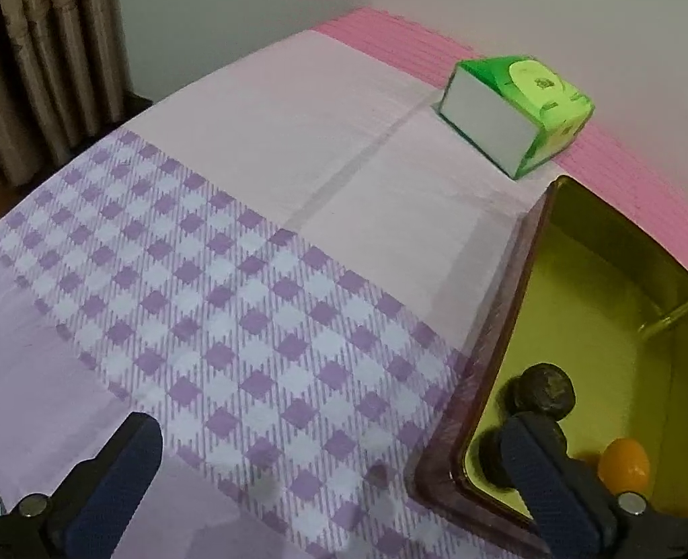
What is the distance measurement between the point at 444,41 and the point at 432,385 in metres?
0.451

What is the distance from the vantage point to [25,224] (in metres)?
0.221

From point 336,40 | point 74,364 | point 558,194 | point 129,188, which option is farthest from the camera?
point 336,40

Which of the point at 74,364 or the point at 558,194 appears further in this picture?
the point at 558,194

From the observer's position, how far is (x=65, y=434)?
0.164 meters

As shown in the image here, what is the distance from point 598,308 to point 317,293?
0.212m

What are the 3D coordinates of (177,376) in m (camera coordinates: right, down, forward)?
(-0.084, 0.049, 0.194)

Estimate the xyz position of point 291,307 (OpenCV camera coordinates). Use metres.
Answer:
(-0.029, 0.015, 0.226)

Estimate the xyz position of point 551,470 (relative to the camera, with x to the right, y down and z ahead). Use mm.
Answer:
(46, 42, 76)

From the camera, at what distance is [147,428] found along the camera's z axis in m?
0.093

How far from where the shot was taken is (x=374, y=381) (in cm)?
21.2

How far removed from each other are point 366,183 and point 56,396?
23.9 cm

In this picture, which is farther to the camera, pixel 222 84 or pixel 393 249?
pixel 222 84

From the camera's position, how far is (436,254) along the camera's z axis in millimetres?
266

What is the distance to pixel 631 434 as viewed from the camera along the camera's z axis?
8.71 inches

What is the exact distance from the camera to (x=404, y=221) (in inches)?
10.84

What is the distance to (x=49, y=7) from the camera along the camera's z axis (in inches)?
22.87

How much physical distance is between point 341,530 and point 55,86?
1.055 metres

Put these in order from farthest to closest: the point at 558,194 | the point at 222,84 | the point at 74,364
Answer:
1. the point at 222,84
2. the point at 558,194
3. the point at 74,364

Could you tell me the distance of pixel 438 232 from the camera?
0.906ft

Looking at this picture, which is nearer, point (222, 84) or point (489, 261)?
point (489, 261)

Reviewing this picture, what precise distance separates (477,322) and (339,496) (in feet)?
0.432

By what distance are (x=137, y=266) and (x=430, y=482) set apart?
0.198m
